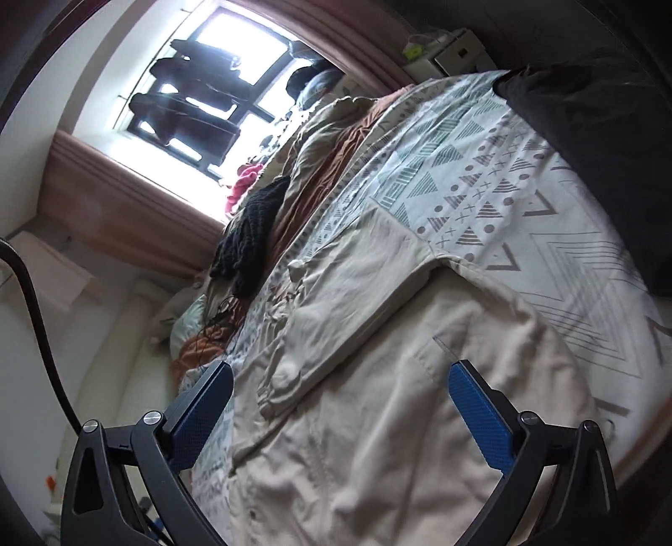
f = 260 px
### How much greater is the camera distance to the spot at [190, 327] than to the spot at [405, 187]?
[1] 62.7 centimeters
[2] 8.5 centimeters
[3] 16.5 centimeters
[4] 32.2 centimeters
1

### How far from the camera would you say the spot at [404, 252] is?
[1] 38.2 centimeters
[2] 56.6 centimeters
1

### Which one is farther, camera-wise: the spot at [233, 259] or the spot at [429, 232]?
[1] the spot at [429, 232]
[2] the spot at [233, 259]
2

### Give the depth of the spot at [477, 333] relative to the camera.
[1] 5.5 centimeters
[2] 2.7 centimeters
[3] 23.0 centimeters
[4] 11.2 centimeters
3

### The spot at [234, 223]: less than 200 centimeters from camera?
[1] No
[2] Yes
2

